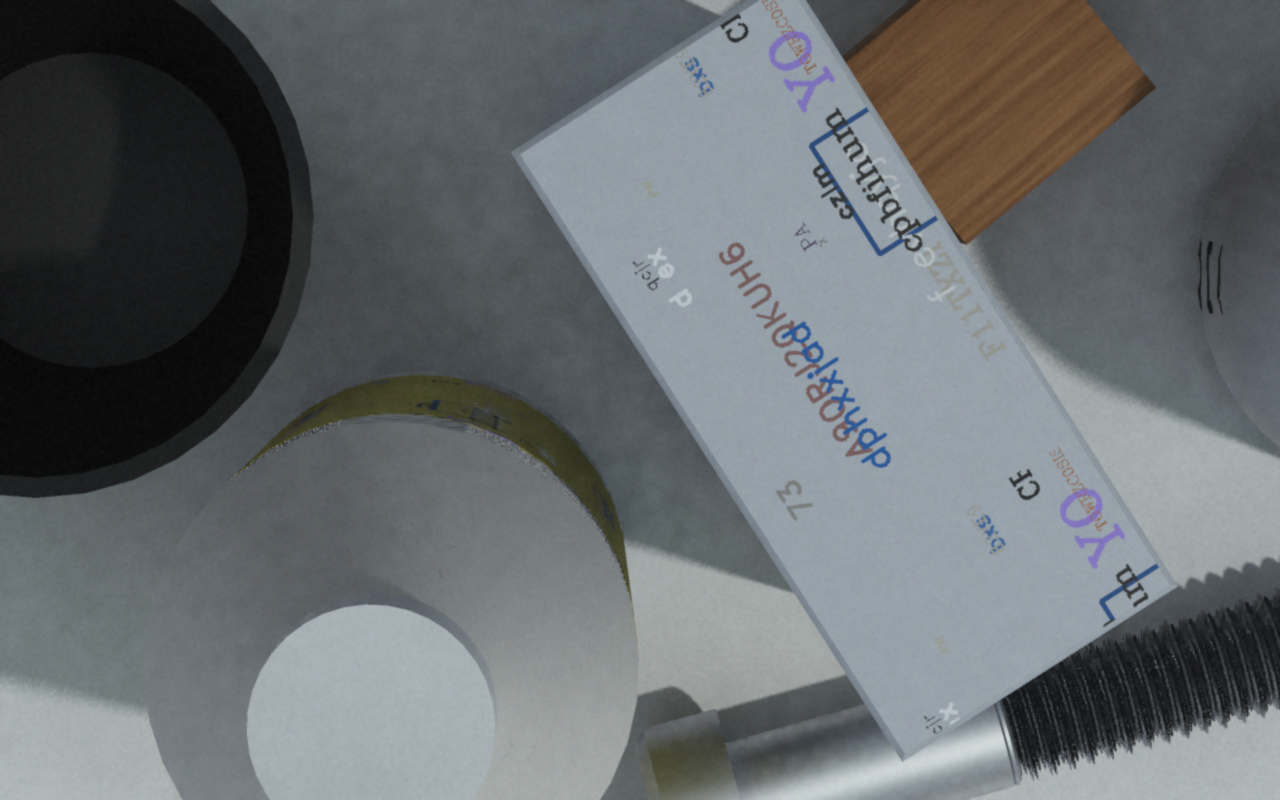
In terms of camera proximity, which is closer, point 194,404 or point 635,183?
point 635,183

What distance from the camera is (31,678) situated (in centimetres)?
68.0

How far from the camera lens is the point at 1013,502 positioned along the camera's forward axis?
0.50 metres

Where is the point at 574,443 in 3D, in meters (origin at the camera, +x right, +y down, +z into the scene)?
(-0.011, 0.007, 0.660)

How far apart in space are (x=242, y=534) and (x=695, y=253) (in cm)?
8.1

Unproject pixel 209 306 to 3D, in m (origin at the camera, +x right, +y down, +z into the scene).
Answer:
(-0.071, -0.015, 0.673)

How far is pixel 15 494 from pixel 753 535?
136 mm

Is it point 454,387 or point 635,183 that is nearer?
point 635,183

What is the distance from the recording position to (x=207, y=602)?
21.13 inches

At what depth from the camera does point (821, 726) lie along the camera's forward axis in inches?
26.11

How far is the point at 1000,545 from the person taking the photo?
19.64 inches

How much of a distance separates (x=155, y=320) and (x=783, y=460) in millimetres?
201

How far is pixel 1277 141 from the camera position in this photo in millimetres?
637

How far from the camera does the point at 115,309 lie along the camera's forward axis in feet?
2.21

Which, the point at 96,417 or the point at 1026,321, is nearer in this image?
the point at 96,417

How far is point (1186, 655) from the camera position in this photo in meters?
0.66

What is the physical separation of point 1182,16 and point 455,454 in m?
0.19
